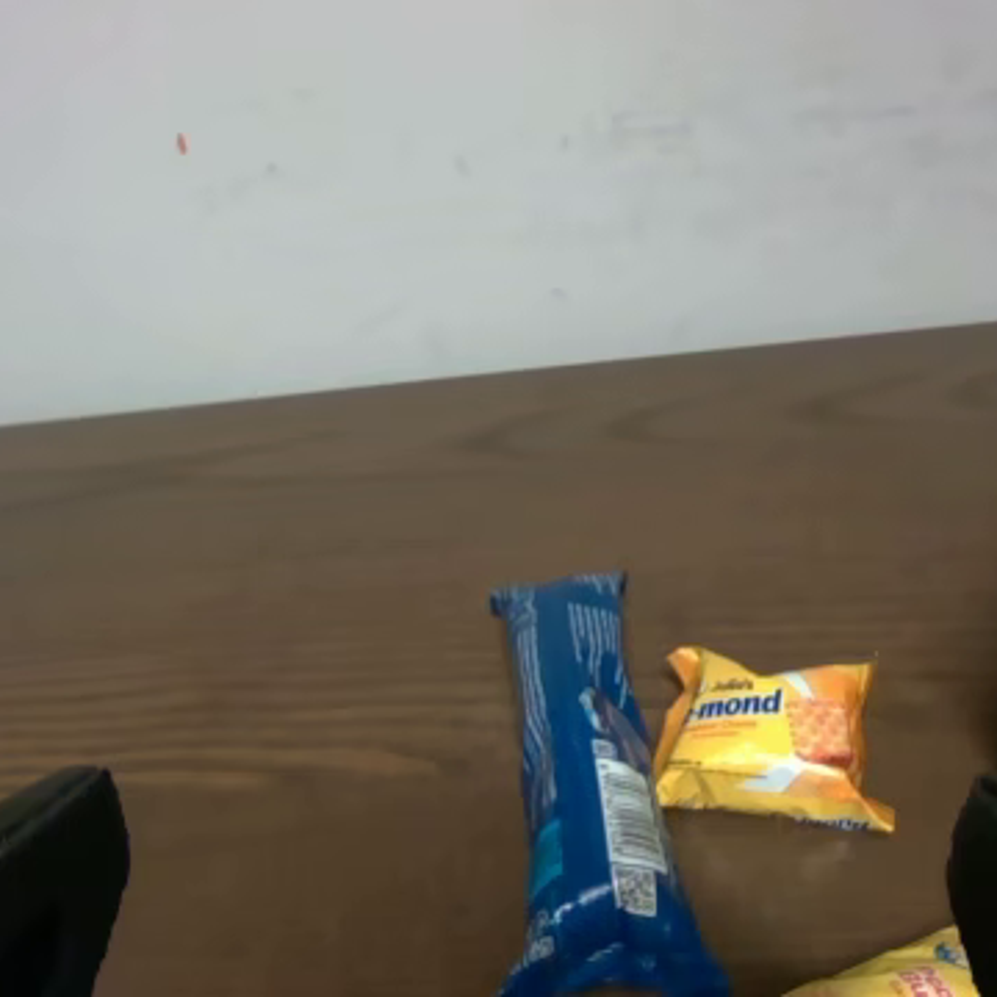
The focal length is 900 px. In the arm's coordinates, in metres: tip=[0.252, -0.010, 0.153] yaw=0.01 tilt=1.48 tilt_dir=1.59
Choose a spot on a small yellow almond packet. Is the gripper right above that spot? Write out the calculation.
Small yellow almond packet: at (760, 743)
Where the gripper would land: below the picture
Error right in the picture ≈ 0.059 m
Error up in the picture ≈ 0.135 m
Picture right, in the arm's axes = (cos(yaw), sin(yaw)) = (cos(0.01), sin(0.01)) = (1.000, 0.010)
Picture up, in the arm's axes = (-sin(yaw), cos(yaw)) = (-0.010, 1.000)
Move = error right × picture right + error up × picture up = 0.059 × (1.000, 0.010) + 0.135 × (-0.010, 1.000) = (0.058, 0.136) m
New position = tip + move = (0.252, -0.010) + (0.058, 0.136) = (0.310, 0.126) m
Distance to move = √(0.058² + 0.136²) = 0.148 m
Lined up (within 0.02 m)? 0.148 ≥ 0.02, so no
